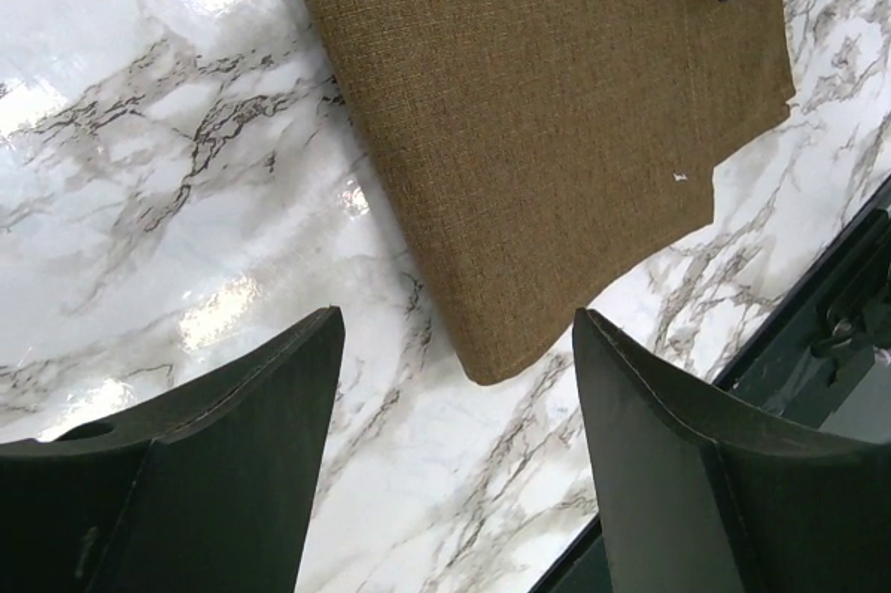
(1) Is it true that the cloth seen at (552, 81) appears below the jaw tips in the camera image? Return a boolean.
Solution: false
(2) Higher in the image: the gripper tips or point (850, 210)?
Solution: point (850, 210)
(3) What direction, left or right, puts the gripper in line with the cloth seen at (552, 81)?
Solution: right
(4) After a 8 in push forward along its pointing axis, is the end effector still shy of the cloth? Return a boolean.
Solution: false
